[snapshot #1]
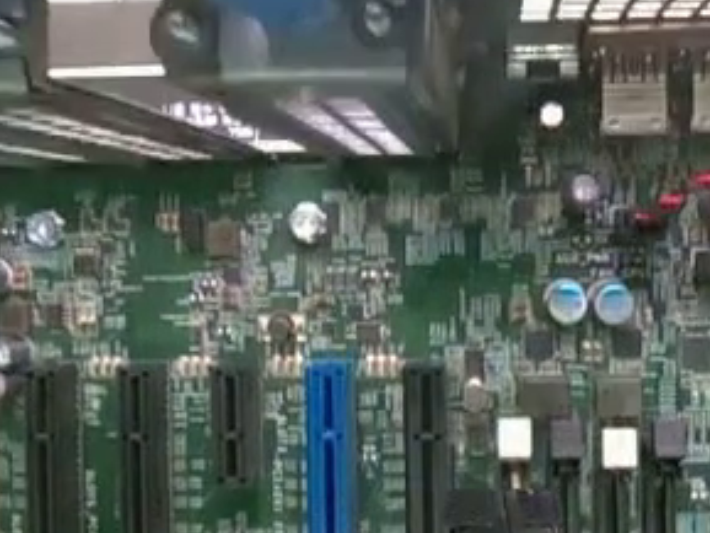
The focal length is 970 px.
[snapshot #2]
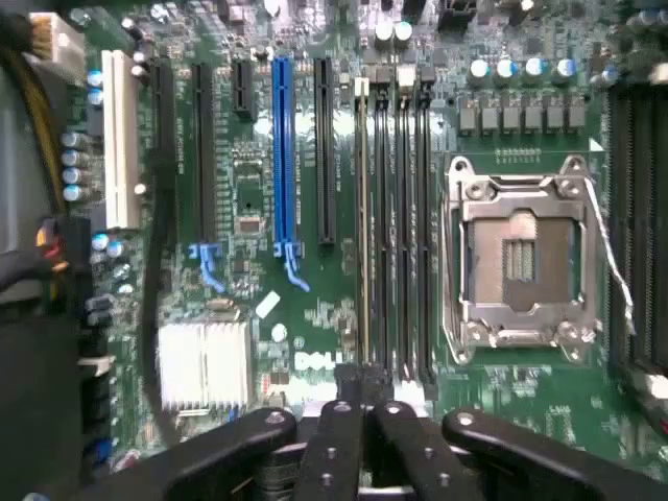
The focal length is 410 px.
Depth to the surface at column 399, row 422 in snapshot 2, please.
Roughly 4.1 inches from the viewpoint.

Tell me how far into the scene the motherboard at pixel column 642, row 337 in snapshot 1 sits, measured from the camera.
Roughly 8.0 inches.

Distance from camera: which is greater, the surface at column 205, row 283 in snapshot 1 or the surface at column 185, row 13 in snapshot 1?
The surface at column 205, row 283 in snapshot 1 is the farther one.

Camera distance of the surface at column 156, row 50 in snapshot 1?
Somewhere near 4.1 inches.

